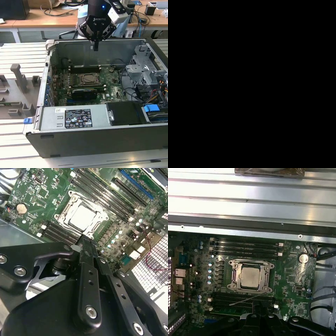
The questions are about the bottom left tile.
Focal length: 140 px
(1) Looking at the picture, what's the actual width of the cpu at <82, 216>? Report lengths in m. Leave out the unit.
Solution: 0.042
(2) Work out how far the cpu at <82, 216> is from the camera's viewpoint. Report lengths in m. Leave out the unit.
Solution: 0.294
